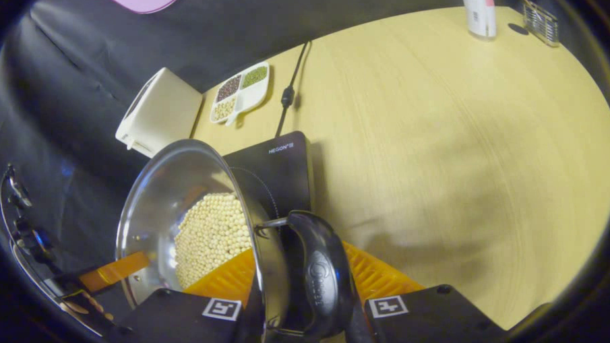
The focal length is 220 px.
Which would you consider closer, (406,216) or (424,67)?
(406,216)

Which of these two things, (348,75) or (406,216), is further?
(348,75)

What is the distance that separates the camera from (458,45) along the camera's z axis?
0.815 feet

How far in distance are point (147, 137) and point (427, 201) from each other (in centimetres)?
48.9

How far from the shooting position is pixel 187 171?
0.718 feet

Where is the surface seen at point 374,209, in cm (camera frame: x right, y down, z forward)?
(7.9, 5.0, 23.4)

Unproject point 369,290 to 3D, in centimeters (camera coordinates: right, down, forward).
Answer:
(3.0, 6.3, 8.3)

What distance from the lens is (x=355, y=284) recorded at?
8.7 cm

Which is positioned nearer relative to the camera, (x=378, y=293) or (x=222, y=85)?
(x=378, y=293)

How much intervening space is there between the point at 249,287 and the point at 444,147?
0.25 m

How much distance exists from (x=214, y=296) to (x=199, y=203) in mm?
184

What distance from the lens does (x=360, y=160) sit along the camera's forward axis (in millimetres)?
266

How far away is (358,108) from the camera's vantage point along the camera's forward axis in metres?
0.30

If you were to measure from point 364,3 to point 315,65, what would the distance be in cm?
20.6

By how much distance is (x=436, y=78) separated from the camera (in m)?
0.25

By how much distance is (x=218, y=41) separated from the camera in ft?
1.30

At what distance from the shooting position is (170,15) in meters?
0.29
